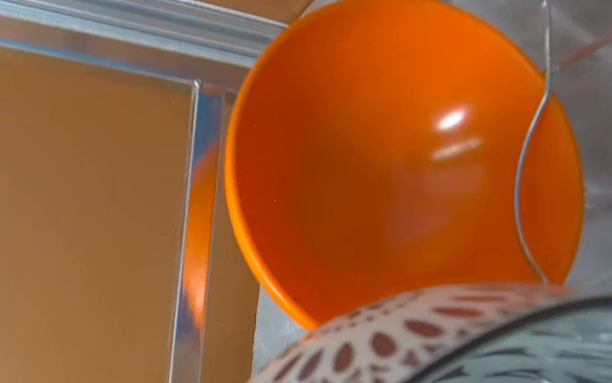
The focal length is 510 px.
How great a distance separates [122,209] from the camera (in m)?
0.53

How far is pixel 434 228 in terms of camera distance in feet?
0.66

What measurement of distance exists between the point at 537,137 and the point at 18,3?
1.668 ft

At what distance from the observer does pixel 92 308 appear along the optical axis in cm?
50.0

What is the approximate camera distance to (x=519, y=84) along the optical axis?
0.667ft

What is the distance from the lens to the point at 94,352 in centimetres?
49.3

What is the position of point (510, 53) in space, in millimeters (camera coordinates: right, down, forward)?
(63, -41, 205)

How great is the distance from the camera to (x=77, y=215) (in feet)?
1.68

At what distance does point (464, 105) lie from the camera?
0.692 feet

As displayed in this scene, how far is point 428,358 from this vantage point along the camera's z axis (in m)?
0.07

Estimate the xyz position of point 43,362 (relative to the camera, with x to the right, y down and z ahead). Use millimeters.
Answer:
(-269, 164, 468)

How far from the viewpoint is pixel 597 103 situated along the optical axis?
24.5 cm

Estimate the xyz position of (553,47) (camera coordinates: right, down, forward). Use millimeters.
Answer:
(100, -54, 270)
